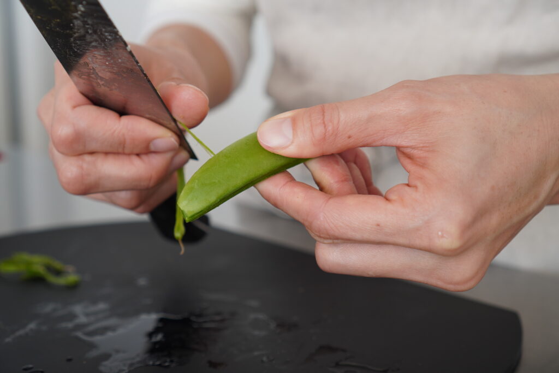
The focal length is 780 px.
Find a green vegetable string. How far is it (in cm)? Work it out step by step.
Position in the image: (180, 187)
Opposite edges: (181, 254), (191, 131)
Size in pixels = √((191 - 181)² + (254 - 131)²) = 123 px
Actual size ≈ 5.6 cm
Distance from the camera = focal length × actual size / size in pixels = 780 × 5.6 / 123 = 35.5 cm
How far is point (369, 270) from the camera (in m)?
0.314
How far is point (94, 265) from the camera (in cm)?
43.7
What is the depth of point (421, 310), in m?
0.378
